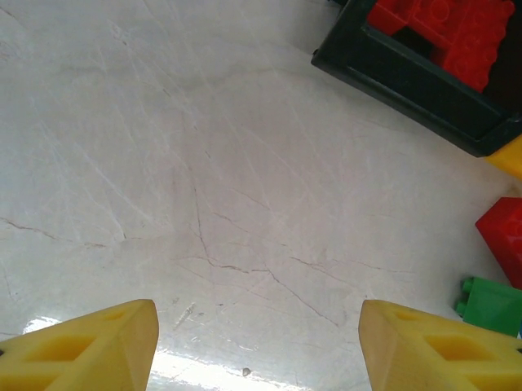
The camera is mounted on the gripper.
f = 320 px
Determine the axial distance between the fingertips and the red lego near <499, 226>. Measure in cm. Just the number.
11.5
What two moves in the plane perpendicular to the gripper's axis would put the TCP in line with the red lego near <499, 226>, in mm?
right 163, down 39
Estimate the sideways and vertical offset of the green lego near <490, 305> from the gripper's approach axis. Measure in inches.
right 5.8, down 3.1
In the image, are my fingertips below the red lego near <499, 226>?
yes
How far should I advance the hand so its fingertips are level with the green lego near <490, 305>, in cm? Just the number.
8.1
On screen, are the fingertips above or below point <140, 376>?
above
